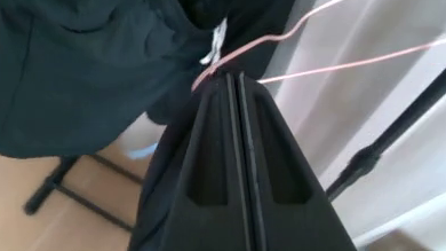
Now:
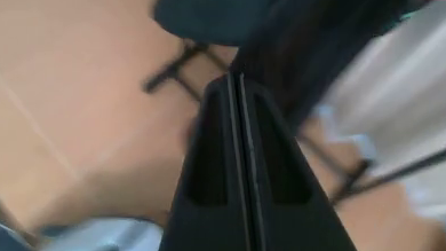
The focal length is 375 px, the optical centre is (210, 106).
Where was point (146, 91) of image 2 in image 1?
[31, 212]
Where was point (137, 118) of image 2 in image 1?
[22, 245]
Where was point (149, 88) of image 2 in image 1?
[33, 209]
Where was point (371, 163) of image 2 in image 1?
hidden
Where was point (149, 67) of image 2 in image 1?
[27, 184]
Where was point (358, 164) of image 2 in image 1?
hidden
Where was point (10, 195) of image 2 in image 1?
out of view
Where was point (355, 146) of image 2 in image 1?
hidden
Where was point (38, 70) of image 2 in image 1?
out of view
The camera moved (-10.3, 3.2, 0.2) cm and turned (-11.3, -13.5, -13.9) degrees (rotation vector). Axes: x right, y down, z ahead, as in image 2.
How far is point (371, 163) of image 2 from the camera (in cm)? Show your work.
Same point in image 1: hidden, so can't triangulate
Depth by eye ≈ 132.5 cm
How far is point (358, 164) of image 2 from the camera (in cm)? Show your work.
Same point in image 1: hidden, so can't triangulate
Depth by eye ≈ 133.3 cm
